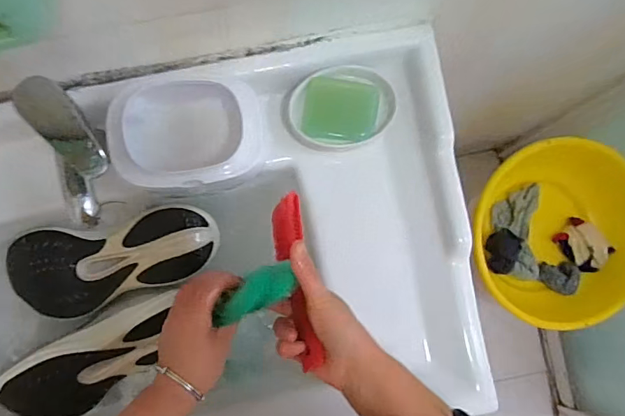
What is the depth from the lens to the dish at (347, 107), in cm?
53.6
